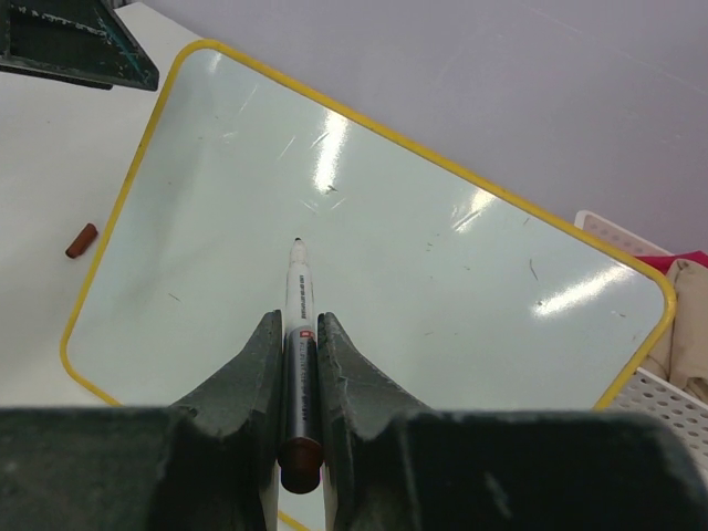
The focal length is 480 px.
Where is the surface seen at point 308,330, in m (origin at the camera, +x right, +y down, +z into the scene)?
(-0.014, 0.019, 0.141)

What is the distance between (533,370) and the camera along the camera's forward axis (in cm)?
30.6

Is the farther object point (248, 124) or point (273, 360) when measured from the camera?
point (248, 124)

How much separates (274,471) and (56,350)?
0.384m

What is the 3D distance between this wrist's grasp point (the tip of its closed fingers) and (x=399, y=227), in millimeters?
168

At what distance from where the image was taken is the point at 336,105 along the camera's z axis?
301 millimetres

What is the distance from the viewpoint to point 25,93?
571 mm

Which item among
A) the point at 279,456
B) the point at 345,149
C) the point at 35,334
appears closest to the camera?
the point at 279,456

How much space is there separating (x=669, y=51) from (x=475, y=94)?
0.203 meters

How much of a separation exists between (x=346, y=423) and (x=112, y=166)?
0.569 metres

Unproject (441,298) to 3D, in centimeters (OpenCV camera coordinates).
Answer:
(5.4, 2.0, 30.7)

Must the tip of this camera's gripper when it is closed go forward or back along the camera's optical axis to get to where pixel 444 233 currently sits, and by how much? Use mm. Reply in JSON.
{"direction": "forward", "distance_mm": 153}

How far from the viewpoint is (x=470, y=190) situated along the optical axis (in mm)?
296

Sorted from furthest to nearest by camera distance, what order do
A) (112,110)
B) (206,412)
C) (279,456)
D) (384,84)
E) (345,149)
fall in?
(384,84), (112,110), (345,149), (279,456), (206,412)

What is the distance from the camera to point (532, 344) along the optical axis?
30.3cm

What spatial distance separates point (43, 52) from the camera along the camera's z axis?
0.215 meters

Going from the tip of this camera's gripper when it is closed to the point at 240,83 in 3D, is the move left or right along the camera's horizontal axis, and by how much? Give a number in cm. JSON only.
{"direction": "left", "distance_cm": 5.8}

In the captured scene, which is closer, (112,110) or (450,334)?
(450,334)

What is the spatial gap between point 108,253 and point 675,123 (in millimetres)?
603

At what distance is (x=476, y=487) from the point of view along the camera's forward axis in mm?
32

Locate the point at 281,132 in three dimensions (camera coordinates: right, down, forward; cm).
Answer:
(-4.7, -8.6, 30.7)

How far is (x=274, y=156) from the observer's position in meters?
0.310

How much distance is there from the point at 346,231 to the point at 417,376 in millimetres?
105

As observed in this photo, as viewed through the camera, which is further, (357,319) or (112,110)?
(112,110)

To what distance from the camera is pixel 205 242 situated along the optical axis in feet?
1.068

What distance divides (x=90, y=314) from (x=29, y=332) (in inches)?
3.97

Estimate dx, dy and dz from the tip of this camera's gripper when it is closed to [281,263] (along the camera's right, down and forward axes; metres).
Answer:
(-0.033, -0.018, 0.171)
